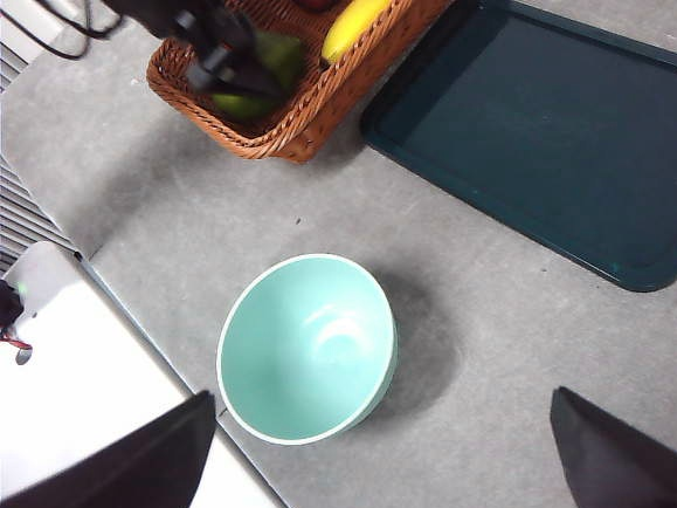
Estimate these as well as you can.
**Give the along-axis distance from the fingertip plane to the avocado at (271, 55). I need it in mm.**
Something like 385 millimeters.

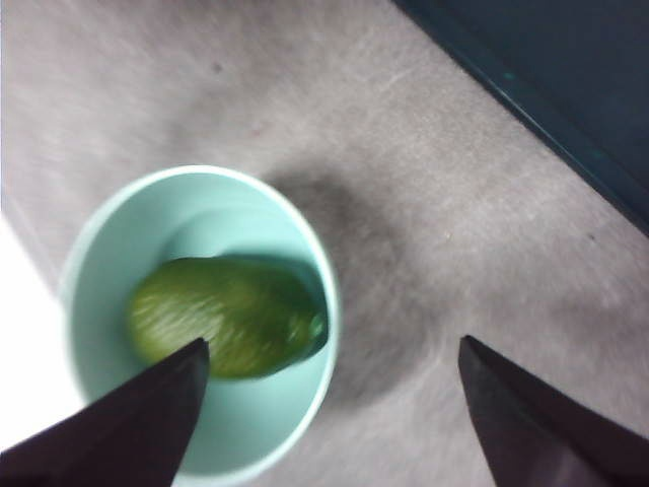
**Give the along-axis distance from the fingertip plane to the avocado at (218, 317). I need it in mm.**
Something like 52 millimeters.

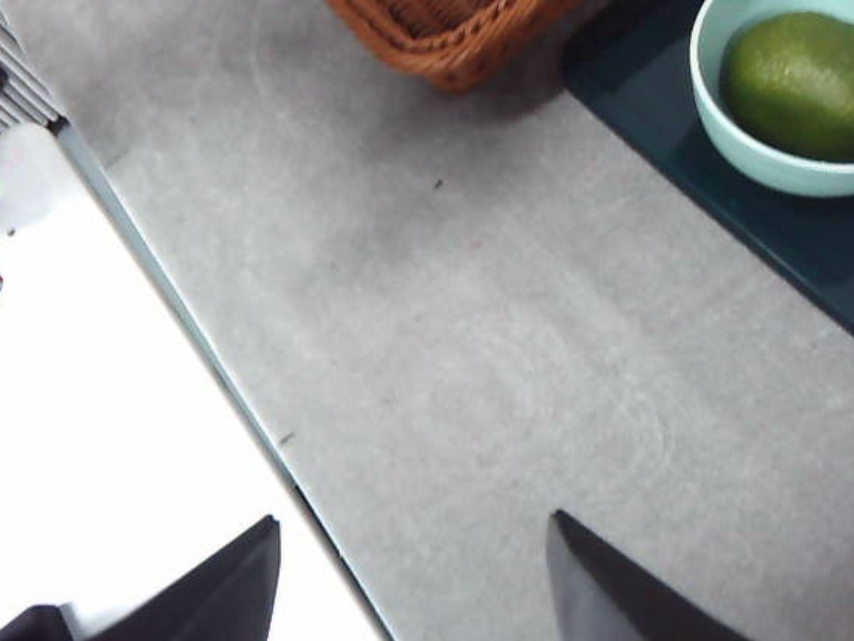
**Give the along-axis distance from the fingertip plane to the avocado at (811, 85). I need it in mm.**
Something like 209 millimeters.

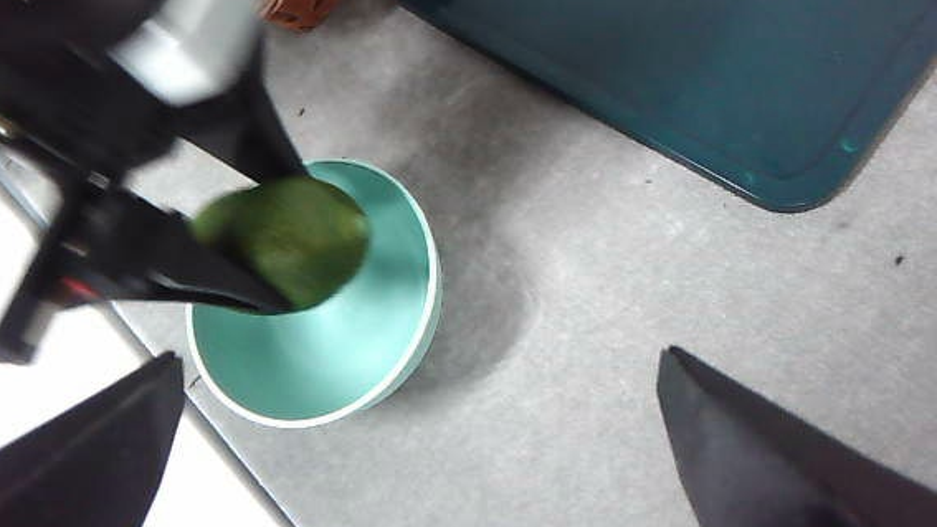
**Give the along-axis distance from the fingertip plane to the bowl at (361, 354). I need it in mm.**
Something like 200 millimeters.

